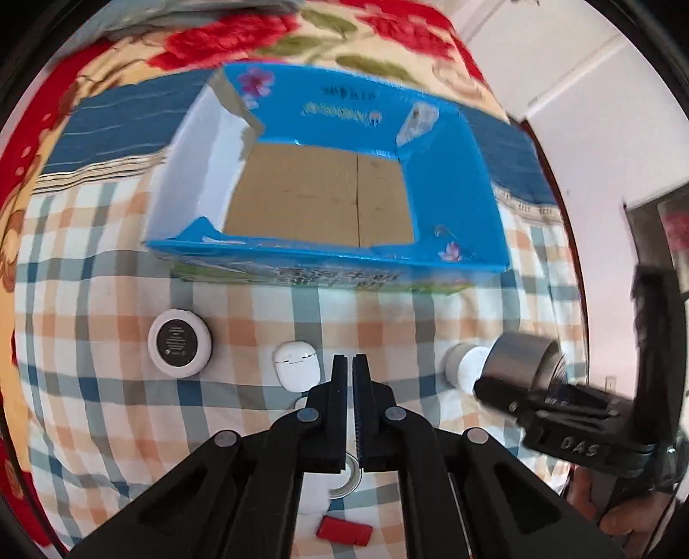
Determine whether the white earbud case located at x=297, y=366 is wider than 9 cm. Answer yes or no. no
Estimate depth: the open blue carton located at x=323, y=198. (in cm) 31 cm
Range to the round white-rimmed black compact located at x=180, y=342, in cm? 22 cm
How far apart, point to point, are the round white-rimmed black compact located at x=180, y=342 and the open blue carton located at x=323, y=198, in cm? 24 cm
